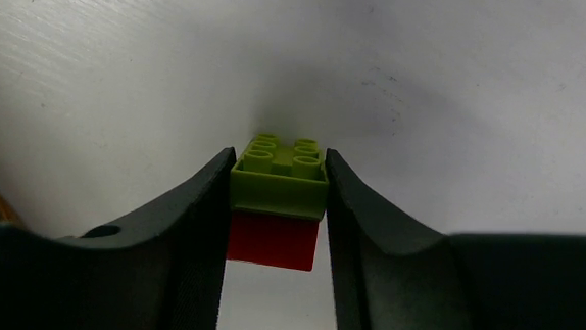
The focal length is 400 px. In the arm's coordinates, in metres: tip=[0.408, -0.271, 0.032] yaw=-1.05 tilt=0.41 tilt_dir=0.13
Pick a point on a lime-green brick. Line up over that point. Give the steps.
Lime-green brick: pixel (280, 179)
Spot straight below the gripper: (279, 155)
Error right in the image ~ -0.003 m
Error up in the image ~ 0.009 m (measured parallel to the ground, though from here the point appears below the landing spot)
Image right, in the arm's axes = (cos(yaw), sin(yaw)) = (cos(-1.05), sin(-1.05)) = (0.498, -0.867)
Image up, in the arm's axes = (-sin(yaw), cos(yaw)) = (0.867, 0.498)
Move = error right * image right + error up * image up = -0.003 * (0.498, -0.867) + 0.009 * (0.867, 0.498) = (0.006, 0.007) m
Goal = tip + move = (0.408, -0.271) + (0.006, 0.007) = (0.414, -0.264) m
Length of the move = sqrt(0.006**2 + 0.007**2) = 0.009 m
Lined up already (within 0.02 m)? 0.009 < 0.02, so yes
